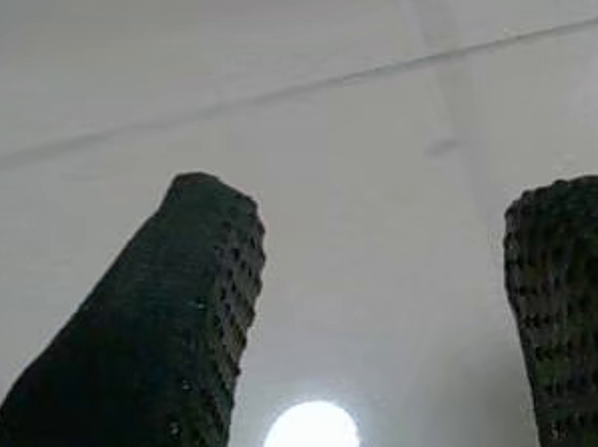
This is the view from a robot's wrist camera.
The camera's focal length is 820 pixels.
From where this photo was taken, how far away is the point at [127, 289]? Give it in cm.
7.4
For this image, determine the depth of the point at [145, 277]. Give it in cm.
7.5
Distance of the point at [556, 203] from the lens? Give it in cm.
9.1
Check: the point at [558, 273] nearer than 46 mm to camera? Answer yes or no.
no
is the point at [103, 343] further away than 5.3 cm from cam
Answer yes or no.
yes
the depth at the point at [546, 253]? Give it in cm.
9.4
